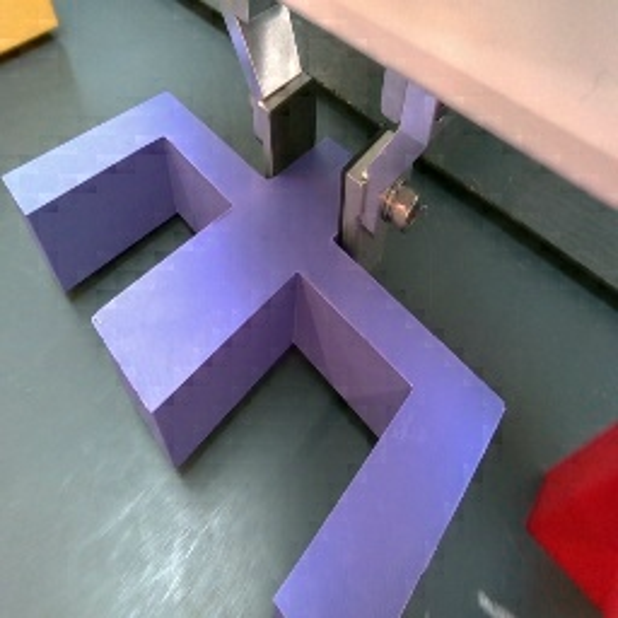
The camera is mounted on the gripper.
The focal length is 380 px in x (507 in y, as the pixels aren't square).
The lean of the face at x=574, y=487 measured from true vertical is 0 degrees.
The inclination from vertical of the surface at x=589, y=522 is 0 degrees.
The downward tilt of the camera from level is 54 degrees.
